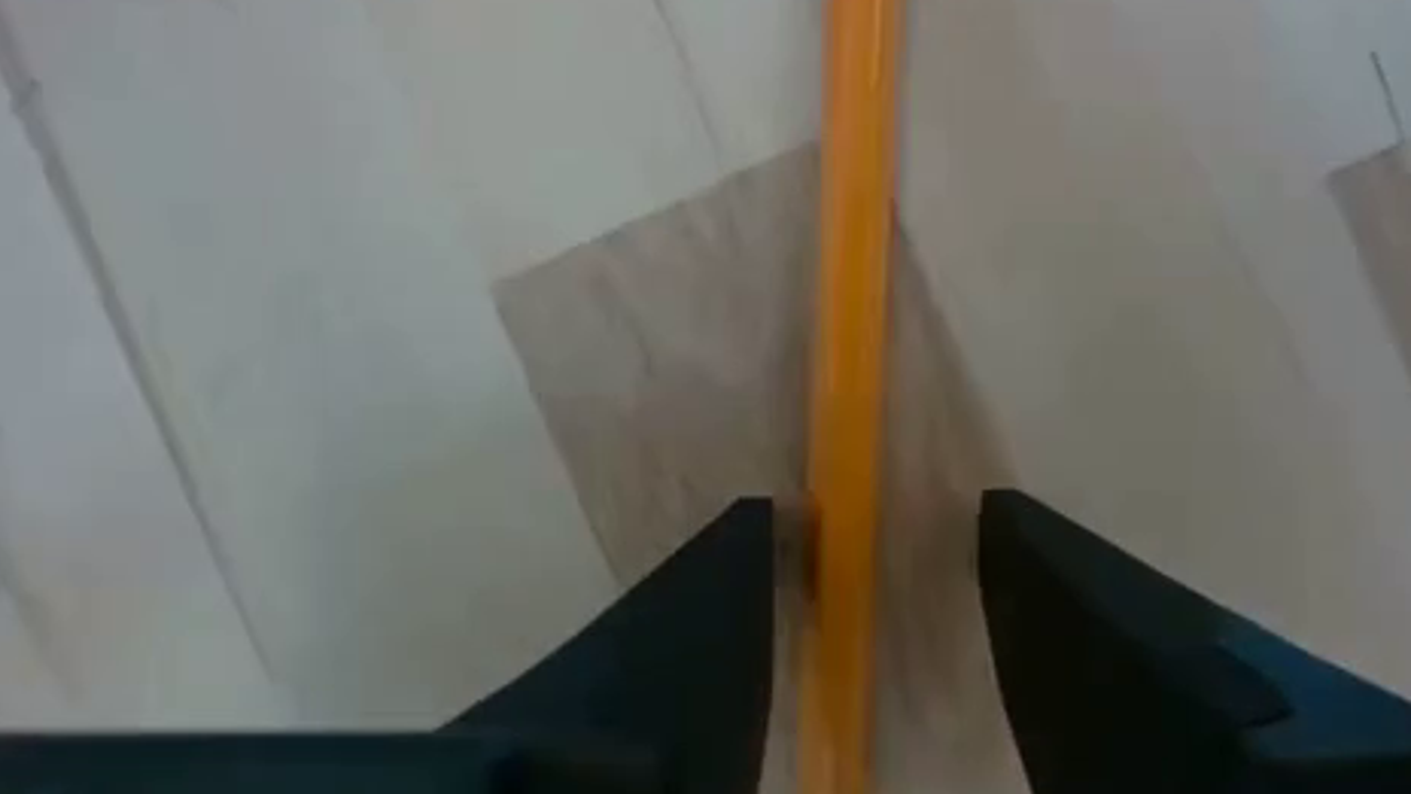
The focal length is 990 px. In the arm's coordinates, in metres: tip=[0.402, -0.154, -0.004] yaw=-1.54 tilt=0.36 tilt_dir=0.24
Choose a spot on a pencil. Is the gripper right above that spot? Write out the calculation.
Pencil: at (849, 327)
Going straight down, the gripper lands at: (873, 537)
Offset right in the picture ≈ -0.002 m
Offset up in the picture ≈ 0.022 m
Picture right, in the arm's axes = (cos(yaw), sin(yaw)) = (cos(-1.54), sin(-1.54)) = (0.031, -1.000)
Picture up, in the arm's axes = (-sin(yaw), cos(yaw)) = (1.000, 0.031)
Move = offset right * picture right + offset up * picture up = -0.002 * (0.031, -1.000) + 0.022 * (1.000, 0.031) = (0.022, 0.003) m
New position = tip + move = (0.402, -0.154) + (0.022, 0.003) = (0.424, -0.151) m
Distance to move = sqrt(0.022^2 + 0.003^2) = 0.022 m
Lined up (within 0.02 m)? 0.022 >= 0.02, so no
